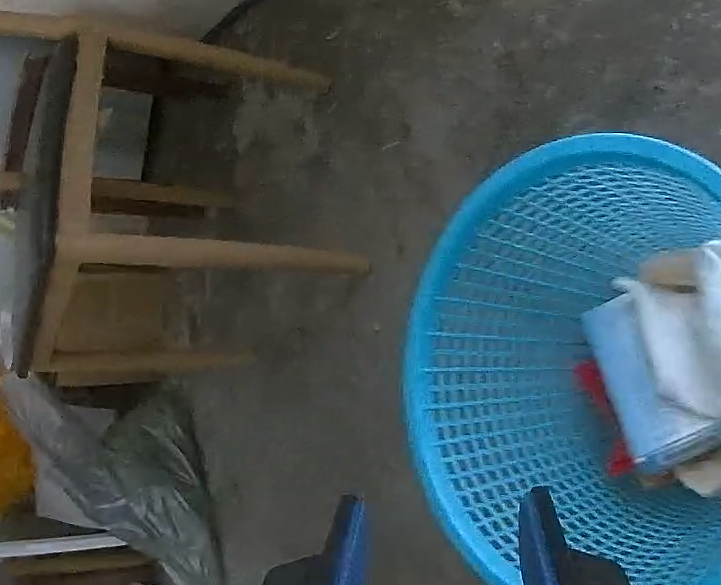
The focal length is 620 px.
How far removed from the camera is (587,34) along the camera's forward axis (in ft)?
1.740

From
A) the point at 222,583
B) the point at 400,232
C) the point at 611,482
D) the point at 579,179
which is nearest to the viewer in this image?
the point at 579,179

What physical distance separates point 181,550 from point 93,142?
880 mm

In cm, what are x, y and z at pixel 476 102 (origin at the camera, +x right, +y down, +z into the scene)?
(12.3, -21.2, 65.0)

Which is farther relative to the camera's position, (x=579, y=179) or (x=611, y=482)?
(x=611, y=482)

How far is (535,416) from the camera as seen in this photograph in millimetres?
402

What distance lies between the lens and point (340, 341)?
0.834m

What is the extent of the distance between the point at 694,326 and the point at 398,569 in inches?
20.31

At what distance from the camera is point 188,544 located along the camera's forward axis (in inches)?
45.62

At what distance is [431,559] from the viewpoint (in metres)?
0.663

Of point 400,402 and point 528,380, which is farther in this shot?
point 400,402

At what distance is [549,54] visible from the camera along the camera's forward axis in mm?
569

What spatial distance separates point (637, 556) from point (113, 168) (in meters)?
1.601

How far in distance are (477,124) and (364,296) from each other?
26.9 centimetres

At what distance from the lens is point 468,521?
0.335 meters

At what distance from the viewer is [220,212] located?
121.1cm

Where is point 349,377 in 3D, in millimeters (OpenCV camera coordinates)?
(-15, 112, 810)

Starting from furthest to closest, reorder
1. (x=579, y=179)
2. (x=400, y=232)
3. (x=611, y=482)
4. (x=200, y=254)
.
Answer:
1. (x=400, y=232)
2. (x=200, y=254)
3. (x=611, y=482)
4. (x=579, y=179)

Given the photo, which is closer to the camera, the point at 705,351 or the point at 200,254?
the point at 705,351

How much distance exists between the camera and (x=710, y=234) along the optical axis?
338 mm

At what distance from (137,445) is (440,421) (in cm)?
103.5

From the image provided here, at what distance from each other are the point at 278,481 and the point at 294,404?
143 millimetres

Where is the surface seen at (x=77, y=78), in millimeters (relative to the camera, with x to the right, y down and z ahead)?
(-332, -254, 635)
